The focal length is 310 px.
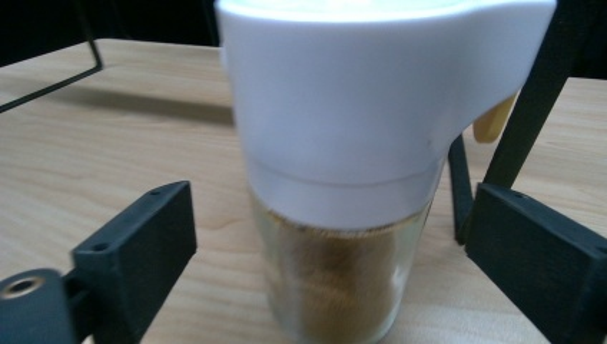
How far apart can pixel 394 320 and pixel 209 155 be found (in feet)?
0.541

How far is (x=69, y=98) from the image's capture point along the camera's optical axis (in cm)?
31.9

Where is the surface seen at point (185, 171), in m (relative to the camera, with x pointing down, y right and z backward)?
(0.000, -0.082, -0.216)

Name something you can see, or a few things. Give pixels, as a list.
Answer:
- white-capped spice jar [335, 178]

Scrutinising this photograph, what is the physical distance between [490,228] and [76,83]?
42.2 centimetres

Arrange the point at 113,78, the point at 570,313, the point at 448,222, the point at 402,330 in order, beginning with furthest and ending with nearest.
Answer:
the point at 113,78
the point at 448,222
the point at 402,330
the point at 570,313

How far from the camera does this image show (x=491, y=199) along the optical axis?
0.082 meters

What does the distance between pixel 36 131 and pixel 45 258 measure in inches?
6.44

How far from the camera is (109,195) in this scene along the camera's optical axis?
196 millimetres

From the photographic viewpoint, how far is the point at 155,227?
0.071 metres

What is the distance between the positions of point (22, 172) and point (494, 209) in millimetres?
283

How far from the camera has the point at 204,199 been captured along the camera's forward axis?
192 mm

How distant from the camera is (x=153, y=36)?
1278 mm

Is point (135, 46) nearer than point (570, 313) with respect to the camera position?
No

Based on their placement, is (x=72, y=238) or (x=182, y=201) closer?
(x=182, y=201)

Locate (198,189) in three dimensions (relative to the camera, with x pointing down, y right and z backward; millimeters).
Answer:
(12, -67, -200)

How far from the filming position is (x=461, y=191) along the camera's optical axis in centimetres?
19.6

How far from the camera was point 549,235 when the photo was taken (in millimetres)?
67
